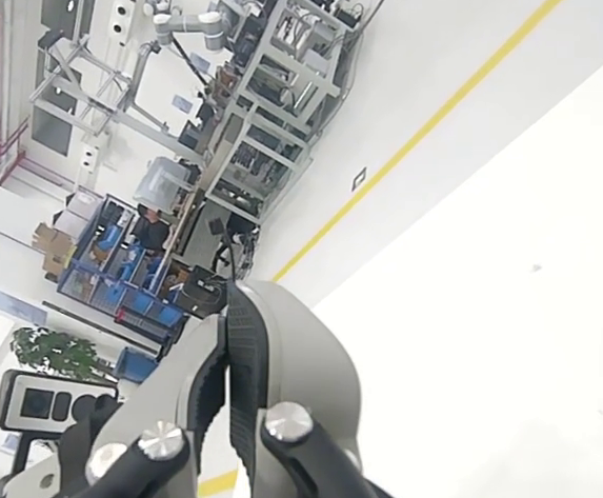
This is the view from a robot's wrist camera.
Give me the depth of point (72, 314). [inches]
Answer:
Estimated at 163.3 in.
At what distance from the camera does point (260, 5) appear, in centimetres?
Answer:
Looks like 453.4 cm.
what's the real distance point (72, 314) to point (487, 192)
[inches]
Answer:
About 172.8 in, straight-line.
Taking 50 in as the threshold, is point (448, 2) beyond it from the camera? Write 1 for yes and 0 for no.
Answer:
1
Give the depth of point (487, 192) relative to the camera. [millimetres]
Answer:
The camera is 531 mm from point (487, 192).
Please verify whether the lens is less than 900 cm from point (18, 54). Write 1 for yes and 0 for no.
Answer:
1
